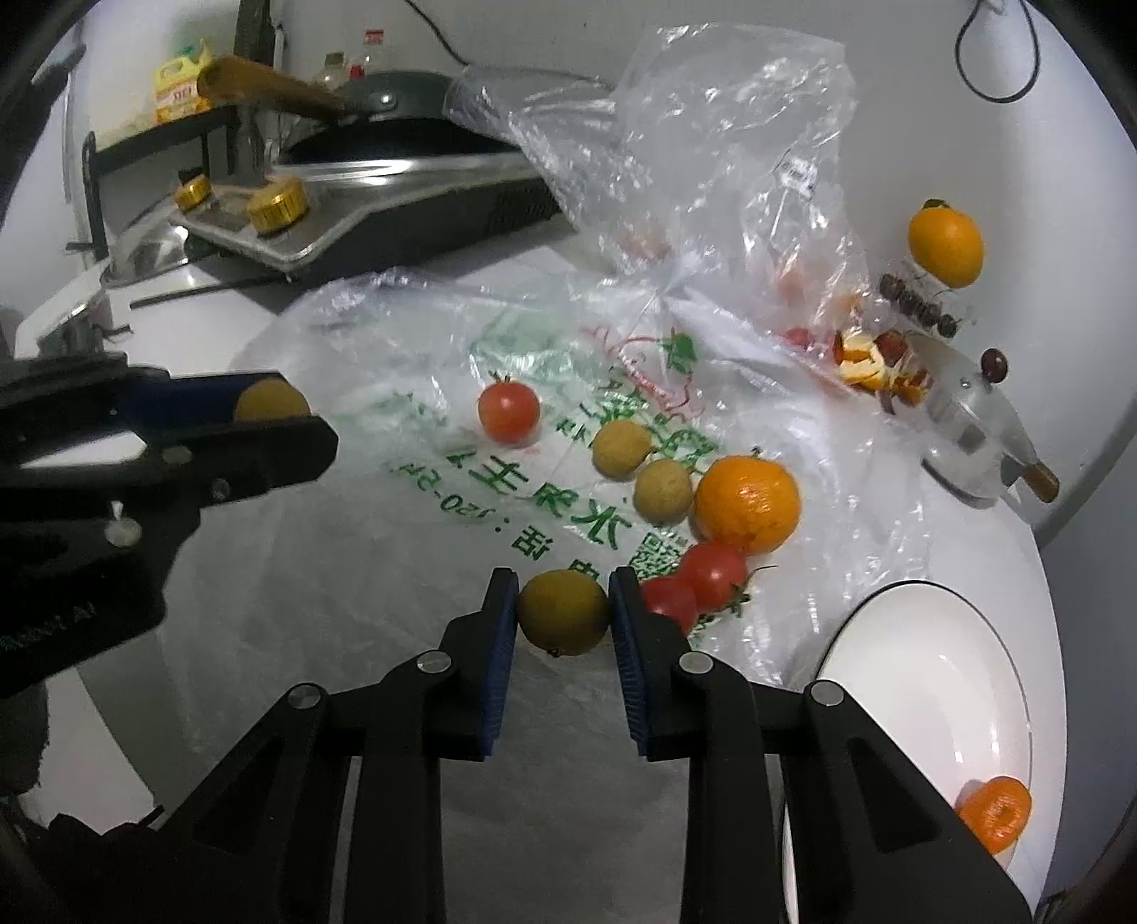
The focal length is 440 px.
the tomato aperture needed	2.8 cm
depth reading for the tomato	18.8 cm
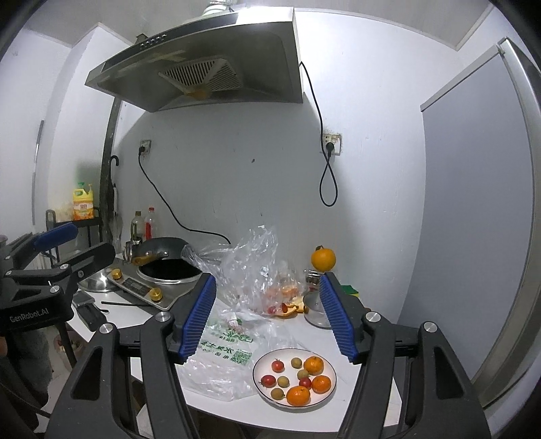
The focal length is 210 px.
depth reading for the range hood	61.8 cm
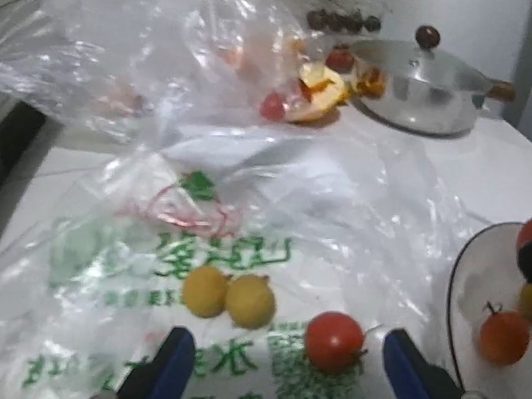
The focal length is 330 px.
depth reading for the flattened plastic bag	16.3 cm
